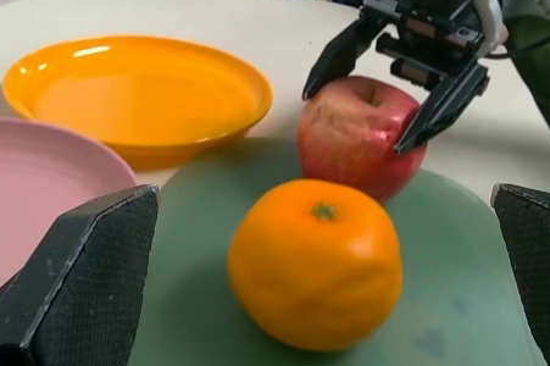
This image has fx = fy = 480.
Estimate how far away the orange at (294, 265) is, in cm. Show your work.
Actual size ≈ 7.0 cm
Edges: (228, 265), (400, 265)
Size in pixels = 400 - 228 = 172 px
Depth = focal length × actual size / size in pixels = 480 × 7.0 / 172 = 19.5 cm
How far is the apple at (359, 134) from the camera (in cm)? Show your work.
Actual size ≈ 7.4 cm
Edges: (301, 114), (423, 156)
Size in pixels = √((423 - 301)² + (156 - 114)²) = 129 px
Depth = focal length × actual size / size in pixels = 480 × 7.4 / 129 = 27.5 cm
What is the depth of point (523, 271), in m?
0.09
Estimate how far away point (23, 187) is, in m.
0.27
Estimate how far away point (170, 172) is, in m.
0.30
